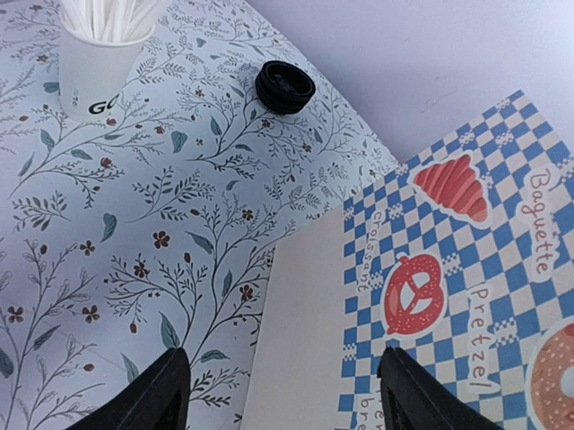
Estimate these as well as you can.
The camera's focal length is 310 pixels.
Now determine: the spot at pixel (334, 37) or the spot at pixel (67, 30), which is farther from the camera?

the spot at pixel (334, 37)

I want to know how far the spot at pixel (452, 29) is from the spot at pixel (451, 346).

around 649 millimetres

What depth does the camera see the spot at pixel (451, 346) at?

around 124 millimetres

which of the spot at pixel (35, 113) and the spot at pixel (452, 29) does the camera see from farther away

the spot at pixel (452, 29)

Please tell me the depth of the spot at pixel (297, 111) as seen from the camera.

around 458 millimetres

